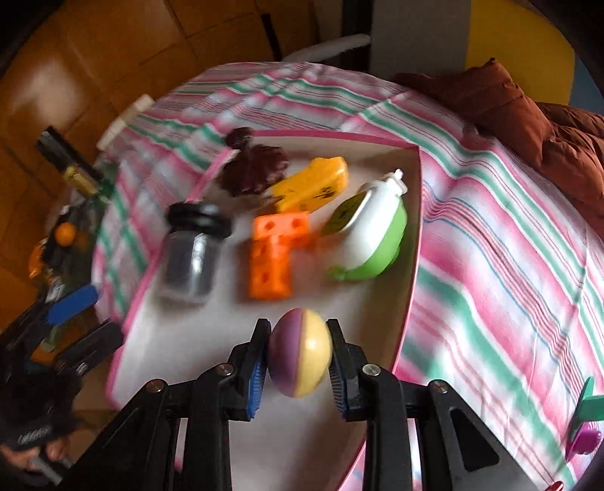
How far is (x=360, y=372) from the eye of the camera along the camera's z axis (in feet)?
0.262

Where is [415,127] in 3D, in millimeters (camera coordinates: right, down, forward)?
(143, -165, 218)

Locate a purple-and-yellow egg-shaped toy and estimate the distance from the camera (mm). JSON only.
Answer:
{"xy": [300, 353], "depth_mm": 89}

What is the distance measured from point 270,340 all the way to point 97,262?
29.9 cm

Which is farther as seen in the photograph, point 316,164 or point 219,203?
point 219,203

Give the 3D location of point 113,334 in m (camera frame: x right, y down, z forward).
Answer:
(-0.107, 0.041, 0.099)

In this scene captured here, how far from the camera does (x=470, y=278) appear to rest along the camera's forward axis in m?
0.132

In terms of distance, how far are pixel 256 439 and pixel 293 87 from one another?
461mm

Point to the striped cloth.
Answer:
[510, 245]

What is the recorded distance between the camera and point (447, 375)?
11.5 cm

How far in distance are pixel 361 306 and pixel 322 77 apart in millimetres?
394

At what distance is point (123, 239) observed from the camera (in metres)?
0.235

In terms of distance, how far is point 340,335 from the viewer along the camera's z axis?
4.05 inches

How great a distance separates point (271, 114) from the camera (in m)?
0.284

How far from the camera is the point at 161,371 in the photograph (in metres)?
0.157

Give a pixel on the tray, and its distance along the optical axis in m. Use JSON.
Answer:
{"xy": [410, 264], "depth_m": 0.132}

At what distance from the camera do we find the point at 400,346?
10.8 cm

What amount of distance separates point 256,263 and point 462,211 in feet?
0.570

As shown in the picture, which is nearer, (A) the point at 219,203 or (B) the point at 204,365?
(B) the point at 204,365

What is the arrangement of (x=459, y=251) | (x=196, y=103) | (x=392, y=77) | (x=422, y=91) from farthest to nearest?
1. (x=196, y=103)
2. (x=392, y=77)
3. (x=422, y=91)
4. (x=459, y=251)
